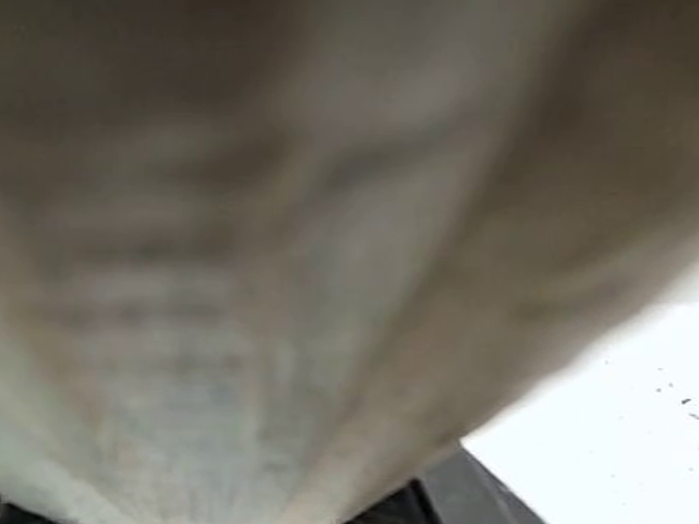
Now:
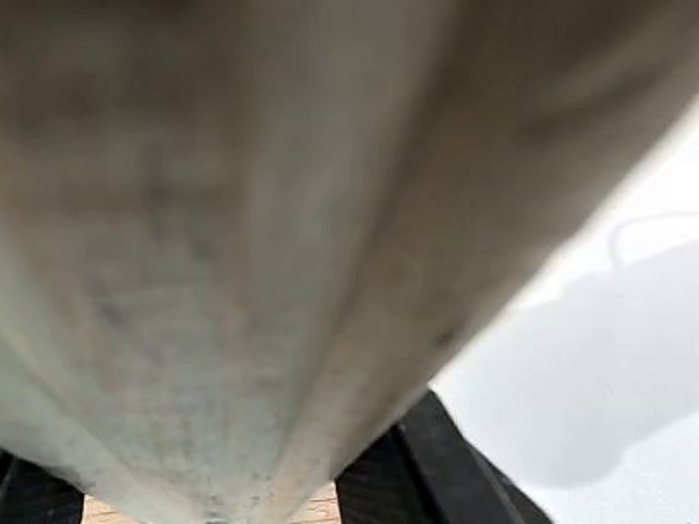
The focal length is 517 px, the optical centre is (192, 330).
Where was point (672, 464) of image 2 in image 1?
[567, 404]
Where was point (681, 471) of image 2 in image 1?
[574, 409]
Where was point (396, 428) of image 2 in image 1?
on the gripper
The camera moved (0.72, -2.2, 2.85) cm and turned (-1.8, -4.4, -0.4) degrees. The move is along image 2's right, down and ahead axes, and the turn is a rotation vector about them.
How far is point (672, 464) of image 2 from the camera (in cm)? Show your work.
Match in image 1: (567, 404)
Lens distortion: small
Without the rotation = (567, 404) rotated by (1.8, 4.4, 0.4) degrees = (629, 394)
Parallax in y = 394 - 464 = -70 px
Pixels from centre = 394 - 330 = 64 px
Depth = (focal length * move down - pixels from centre * move ahead) / parallax = (517 * (-2.2) - 64 * 2.85) / (-70) = (-1137.4 - 182.4) / (-70) = -1319.8 / (-70) = 18.9 cm
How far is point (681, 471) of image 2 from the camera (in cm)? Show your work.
Match in image 1: (574, 409)
Lens distortion: small
Without the rotation = (574, 409) rotated by (1.8, 4.4, 0.4) degrees = (637, 400)
Parallax in y = 400 - 471 = -71 px
Pixels from centre = 400 - 330 = 70 px
Depth = (focal length * move down - pixels from centre * move ahead) / parallax = (517 * (-2.2) - 70 * 2.85) / (-71) = (-1137.4 - 199.5) / (-71) = -1336.9 / (-71) = 18.8 cm
